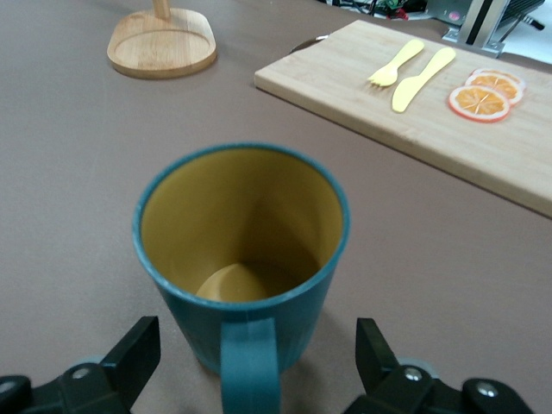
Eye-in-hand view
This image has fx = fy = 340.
Q: Along the gripper's forward direction, how far do the fingertips have left to the board at (509,156) (cm)? Answer in JSON.
A: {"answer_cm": 13.3}
Q: From the tips of the fingers, how far forward along the approach axis is the cup at (245,216) (cm)? Answer in JSON.
A: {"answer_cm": 3.1}
Q: how far sideways is the cup at (245,216) from the tool tip
I need it in cm. Answer in JSON. Count right as positive.
A: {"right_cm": -0.9}
